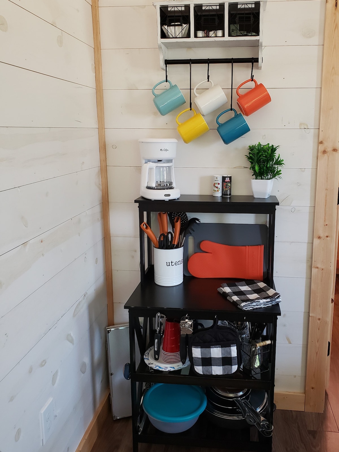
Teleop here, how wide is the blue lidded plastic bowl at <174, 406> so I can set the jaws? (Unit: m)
0.26 m

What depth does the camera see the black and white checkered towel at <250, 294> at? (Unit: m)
2.48 m

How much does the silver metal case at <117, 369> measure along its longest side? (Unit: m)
0.41 m

